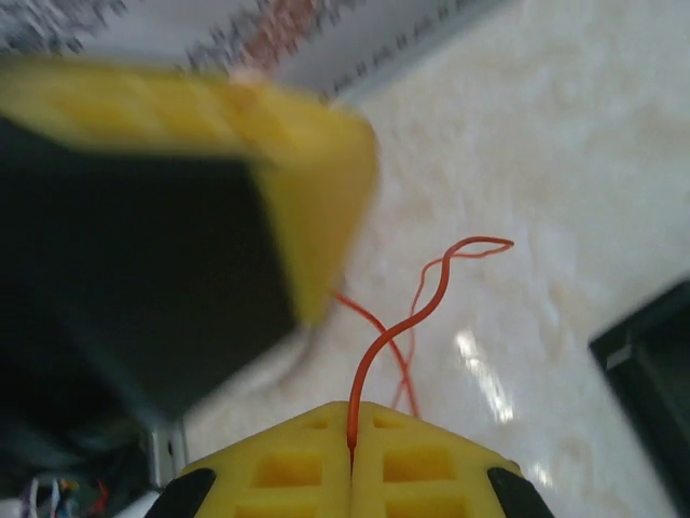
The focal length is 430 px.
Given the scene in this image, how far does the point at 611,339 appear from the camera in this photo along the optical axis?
210mm

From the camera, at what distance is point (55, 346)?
2.46 inches

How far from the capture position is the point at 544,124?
339mm

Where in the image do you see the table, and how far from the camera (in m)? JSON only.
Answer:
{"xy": [561, 194], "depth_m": 0.306}

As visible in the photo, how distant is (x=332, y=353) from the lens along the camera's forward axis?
329 mm

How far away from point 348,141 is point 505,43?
0.402 meters

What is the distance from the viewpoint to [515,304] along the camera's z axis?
28.4cm

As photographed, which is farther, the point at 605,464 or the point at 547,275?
the point at 547,275

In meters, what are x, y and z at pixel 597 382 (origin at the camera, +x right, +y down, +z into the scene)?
(0.146, 0.069, 0.244)

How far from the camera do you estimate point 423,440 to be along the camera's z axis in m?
0.072

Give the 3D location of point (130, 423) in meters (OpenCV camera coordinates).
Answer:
(-0.043, 0.032, 0.084)

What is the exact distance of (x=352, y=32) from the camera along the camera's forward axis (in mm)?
499

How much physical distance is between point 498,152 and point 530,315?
14.3 cm

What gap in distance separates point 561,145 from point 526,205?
5.8cm

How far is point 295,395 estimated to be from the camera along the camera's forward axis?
326 millimetres

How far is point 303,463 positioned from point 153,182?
0.050 m

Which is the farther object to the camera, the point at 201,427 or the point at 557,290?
the point at 201,427

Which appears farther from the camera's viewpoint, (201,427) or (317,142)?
(201,427)
